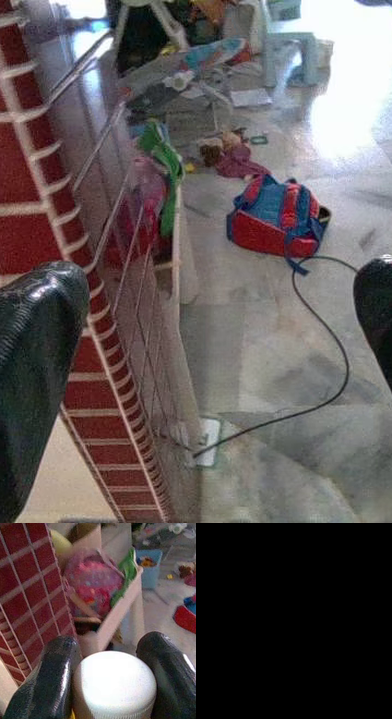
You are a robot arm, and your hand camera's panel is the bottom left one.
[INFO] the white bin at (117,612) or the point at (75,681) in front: The point at (75,681).
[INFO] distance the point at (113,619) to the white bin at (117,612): 38 mm.
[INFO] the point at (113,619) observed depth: 755 mm.
